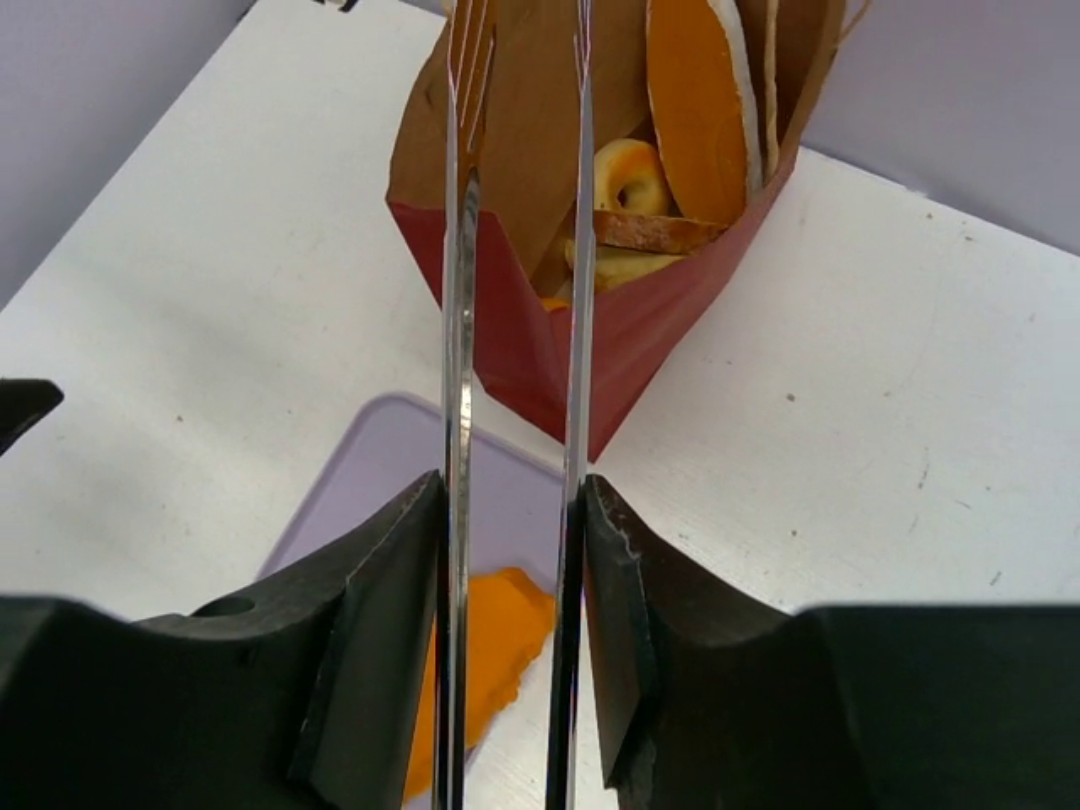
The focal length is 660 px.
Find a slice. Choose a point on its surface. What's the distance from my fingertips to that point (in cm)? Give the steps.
Where the fingertips would meet: pixel (512, 488), depth ≈ 14.9 cm
Slice: pixel (702, 102), depth ≈ 48.4 cm
Ahead = object depth - fingertip depth = 48.4 - 14.9 = 33.5 cm
Right of the fingertips ≈ 12.6 cm
Down from the fingertips ≈ -24.7 cm
Distance = √(ahead² + right² + down²) = √(33.5² + 12.6² + (-24.7)²) = 43.5 cm
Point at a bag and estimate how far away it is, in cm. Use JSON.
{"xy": [530, 139], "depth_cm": 45.0}
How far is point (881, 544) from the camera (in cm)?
48.4
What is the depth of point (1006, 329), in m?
0.518
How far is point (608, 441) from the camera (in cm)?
52.9
